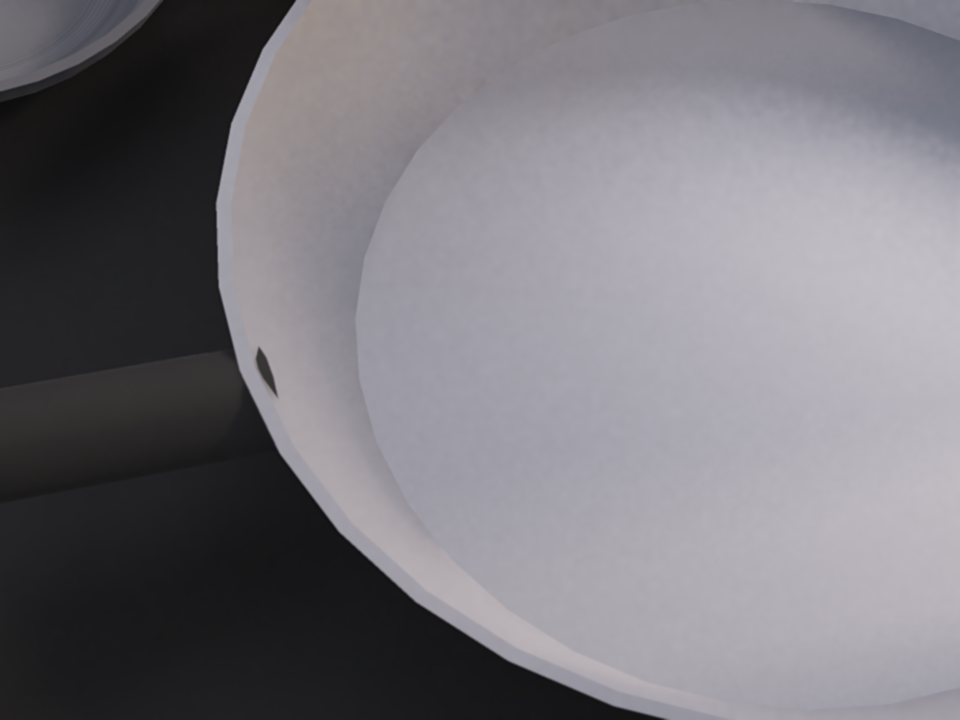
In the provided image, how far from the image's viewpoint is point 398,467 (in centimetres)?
55.1

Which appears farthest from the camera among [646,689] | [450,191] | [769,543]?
[450,191]

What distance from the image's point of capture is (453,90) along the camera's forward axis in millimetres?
603

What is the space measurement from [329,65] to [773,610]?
0.15 metres

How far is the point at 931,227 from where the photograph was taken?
23.08 inches

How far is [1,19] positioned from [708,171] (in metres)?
0.17

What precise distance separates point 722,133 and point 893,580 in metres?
0.12

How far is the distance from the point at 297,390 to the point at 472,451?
1.75 inches

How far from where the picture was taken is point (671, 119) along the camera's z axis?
1.978 feet

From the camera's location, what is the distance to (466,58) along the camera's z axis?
603mm

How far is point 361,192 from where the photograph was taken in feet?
1.91

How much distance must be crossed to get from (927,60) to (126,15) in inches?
7.34

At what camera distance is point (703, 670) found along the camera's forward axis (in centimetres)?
52.5

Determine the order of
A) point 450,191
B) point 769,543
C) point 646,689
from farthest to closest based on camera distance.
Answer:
point 450,191, point 769,543, point 646,689

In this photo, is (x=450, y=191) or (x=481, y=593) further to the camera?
(x=450, y=191)

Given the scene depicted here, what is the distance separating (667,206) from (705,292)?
0.081 ft

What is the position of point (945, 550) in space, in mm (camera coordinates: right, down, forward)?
(96, 39, 540)

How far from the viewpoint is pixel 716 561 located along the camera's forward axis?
53.9 centimetres

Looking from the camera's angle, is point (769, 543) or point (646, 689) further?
point (769, 543)

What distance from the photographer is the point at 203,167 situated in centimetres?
60.0

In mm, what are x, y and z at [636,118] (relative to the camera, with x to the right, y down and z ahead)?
(36, -55, 603)

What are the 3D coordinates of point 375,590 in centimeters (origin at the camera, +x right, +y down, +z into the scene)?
(-2.1, 4.7, 53.9)
